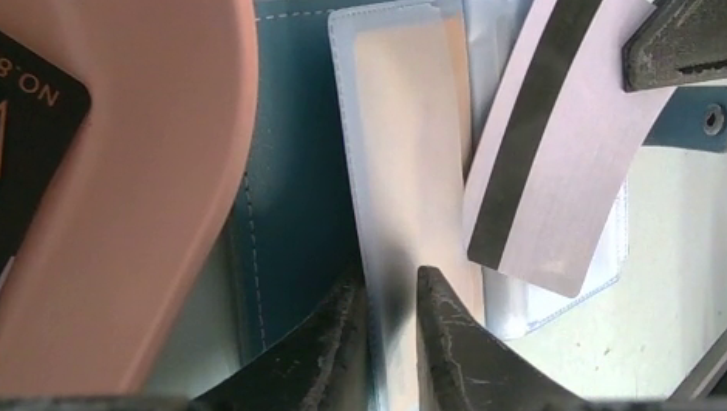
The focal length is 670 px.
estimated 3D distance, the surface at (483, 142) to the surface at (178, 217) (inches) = 4.2
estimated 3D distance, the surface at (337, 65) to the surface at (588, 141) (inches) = 3.7
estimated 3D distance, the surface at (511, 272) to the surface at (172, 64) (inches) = 4.8
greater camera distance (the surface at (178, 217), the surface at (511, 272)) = surface at (511, 272)
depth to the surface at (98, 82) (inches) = 4.0
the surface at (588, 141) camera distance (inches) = 7.3
